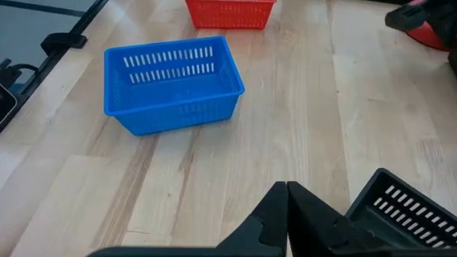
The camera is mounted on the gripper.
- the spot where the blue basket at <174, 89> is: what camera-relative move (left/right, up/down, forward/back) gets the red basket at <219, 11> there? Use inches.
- Left 2.1 inches, then down 5.5 inches, then back 2.4 inches.
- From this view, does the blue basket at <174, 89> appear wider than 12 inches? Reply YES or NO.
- NO.
